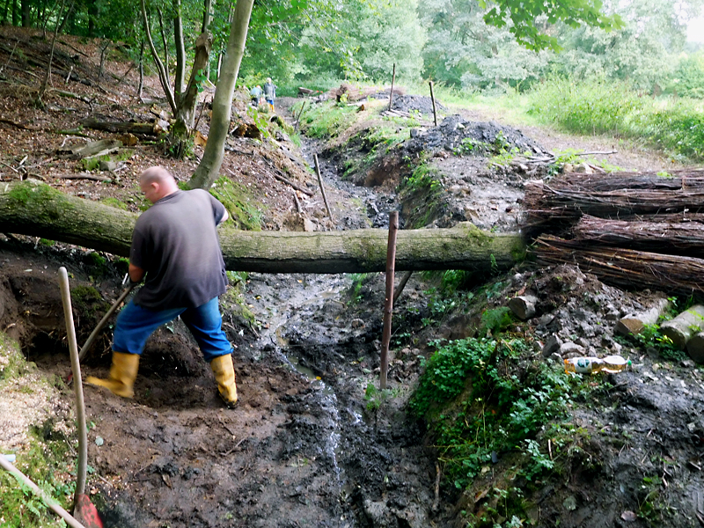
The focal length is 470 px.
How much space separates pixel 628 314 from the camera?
12.9 ft

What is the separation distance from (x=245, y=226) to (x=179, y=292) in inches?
141

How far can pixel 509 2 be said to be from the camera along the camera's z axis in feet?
11.5

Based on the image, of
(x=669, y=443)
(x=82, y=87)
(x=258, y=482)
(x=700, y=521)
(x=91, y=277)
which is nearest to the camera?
(x=700, y=521)

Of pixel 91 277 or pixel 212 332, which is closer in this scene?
pixel 212 332

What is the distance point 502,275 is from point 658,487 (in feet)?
9.76

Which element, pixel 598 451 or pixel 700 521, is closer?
pixel 700 521

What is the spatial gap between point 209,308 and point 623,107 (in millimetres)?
12869

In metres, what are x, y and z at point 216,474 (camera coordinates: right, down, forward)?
(-0.98, 1.54, 3.42)

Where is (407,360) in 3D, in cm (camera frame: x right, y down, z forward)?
(61, 104, 509)

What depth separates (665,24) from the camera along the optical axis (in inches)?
942

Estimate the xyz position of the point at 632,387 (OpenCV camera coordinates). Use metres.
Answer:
(1.92, 0.85, 3.21)

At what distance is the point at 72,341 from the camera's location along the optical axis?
7.44 feet

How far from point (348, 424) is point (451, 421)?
0.98 metres

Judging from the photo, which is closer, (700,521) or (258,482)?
(700,521)

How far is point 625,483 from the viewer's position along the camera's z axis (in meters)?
2.65

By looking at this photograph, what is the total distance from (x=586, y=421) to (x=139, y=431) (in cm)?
315

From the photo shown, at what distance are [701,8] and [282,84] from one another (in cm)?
2301

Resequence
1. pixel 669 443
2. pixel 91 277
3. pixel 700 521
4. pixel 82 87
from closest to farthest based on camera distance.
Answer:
pixel 700 521 → pixel 669 443 → pixel 91 277 → pixel 82 87

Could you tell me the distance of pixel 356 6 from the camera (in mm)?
14641

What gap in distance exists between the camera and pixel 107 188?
19.4 feet

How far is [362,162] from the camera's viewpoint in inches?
505

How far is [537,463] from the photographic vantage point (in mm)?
2969
